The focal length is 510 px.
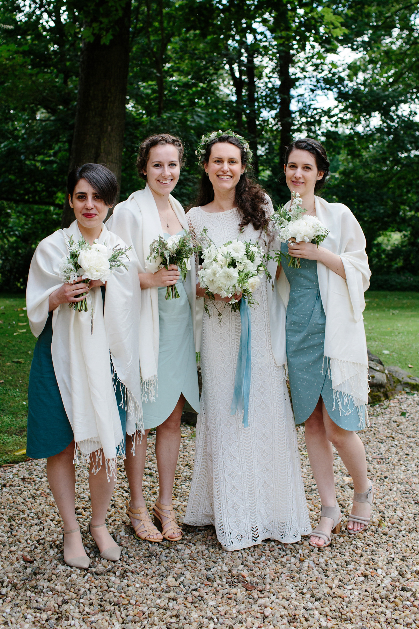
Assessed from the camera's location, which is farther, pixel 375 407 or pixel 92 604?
pixel 375 407

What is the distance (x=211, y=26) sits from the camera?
7.16 meters

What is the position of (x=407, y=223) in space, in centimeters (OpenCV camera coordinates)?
(765, -350, 1972)

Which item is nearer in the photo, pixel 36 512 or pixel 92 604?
pixel 92 604

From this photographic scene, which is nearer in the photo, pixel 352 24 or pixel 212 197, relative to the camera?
pixel 212 197

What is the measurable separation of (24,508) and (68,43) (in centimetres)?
970

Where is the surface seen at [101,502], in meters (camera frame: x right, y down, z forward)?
(-0.64, 1.12, 3.04)

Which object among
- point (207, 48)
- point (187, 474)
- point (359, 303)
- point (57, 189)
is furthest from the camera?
point (57, 189)

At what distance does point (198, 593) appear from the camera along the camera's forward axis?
9.04ft

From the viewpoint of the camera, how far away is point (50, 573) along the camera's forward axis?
286 cm

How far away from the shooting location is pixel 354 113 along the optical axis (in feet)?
48.1

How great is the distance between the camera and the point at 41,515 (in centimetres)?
359

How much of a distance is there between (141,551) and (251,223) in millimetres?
2176

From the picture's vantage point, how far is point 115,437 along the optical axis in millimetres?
2865

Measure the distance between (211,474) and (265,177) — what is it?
13327 mm

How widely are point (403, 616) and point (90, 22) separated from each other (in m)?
6.49

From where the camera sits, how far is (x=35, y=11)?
352 inches

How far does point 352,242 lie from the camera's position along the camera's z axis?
10.5ft

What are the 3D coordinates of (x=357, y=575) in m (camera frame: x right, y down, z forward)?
(0.84, 1.48, 2.89)

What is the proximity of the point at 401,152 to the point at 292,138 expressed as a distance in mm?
4130

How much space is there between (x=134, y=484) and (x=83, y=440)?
71cm

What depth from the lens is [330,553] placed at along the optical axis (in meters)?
3.14

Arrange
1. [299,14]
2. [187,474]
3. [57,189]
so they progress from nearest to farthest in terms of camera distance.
[187,474], [299,14], [57,189]
